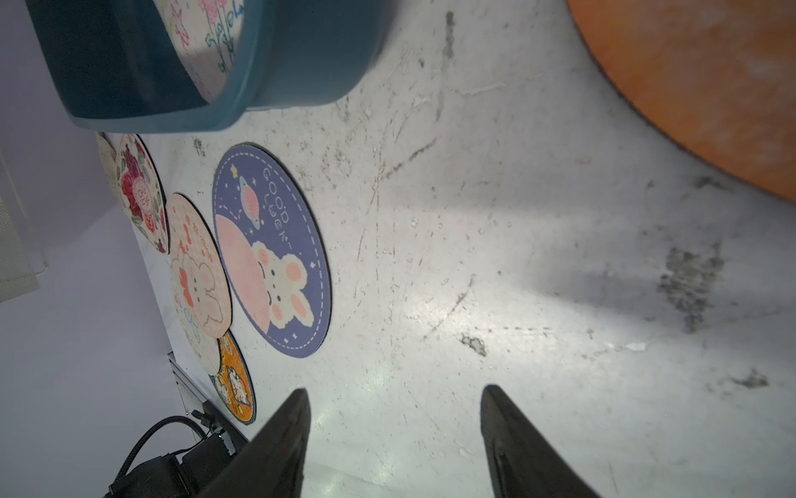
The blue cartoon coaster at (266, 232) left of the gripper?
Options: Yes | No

Yes

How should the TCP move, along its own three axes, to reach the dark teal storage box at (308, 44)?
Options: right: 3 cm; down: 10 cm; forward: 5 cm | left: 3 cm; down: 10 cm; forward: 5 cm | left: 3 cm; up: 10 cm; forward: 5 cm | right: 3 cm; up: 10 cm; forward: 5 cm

left: 3 cm; up: 10 cm; forward: 5 cm

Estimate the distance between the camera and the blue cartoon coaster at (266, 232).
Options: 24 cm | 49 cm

24 cm

